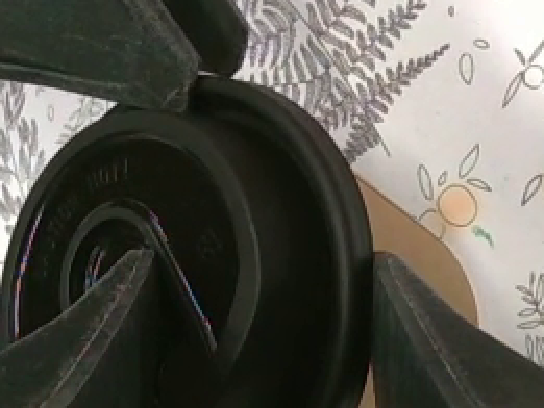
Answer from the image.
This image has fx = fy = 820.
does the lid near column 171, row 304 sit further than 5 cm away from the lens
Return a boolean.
true
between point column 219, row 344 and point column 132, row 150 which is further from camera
point column 132, row 150
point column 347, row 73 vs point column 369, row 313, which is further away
point column 347, row 73
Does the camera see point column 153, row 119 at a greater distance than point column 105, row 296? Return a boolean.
true
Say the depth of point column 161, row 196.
14.7 cm
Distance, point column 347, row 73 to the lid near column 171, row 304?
16.4 cm
